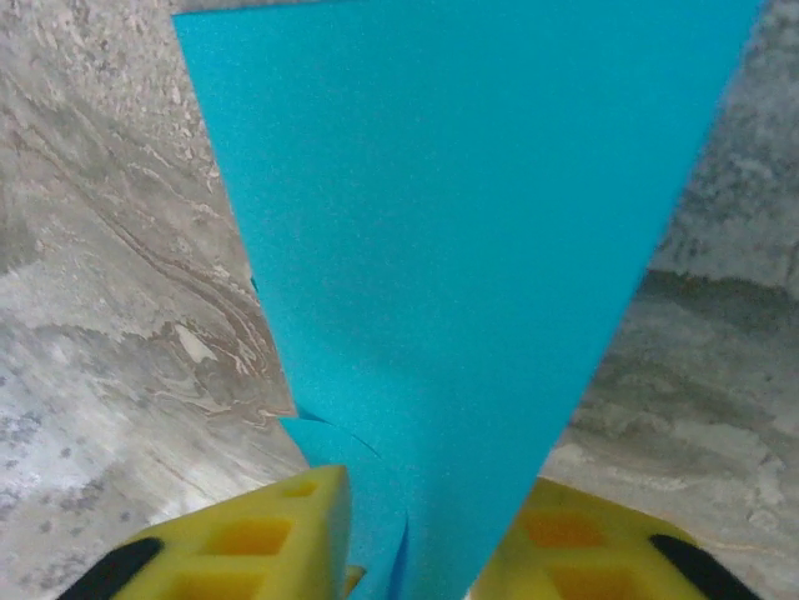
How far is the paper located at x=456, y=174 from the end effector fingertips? 59 millimetres
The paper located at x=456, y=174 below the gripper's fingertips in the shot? no
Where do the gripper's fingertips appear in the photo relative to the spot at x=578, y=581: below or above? above
